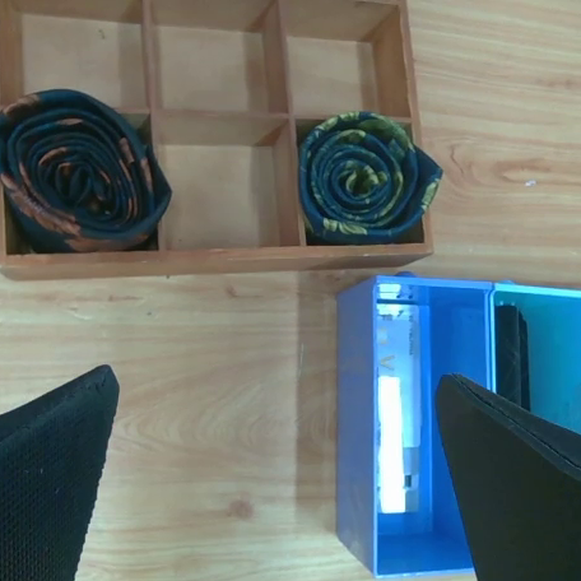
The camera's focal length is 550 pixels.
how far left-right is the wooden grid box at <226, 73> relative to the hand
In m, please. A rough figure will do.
Left: 0.04m
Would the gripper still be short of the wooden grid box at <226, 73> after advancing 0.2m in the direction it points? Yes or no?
Yes
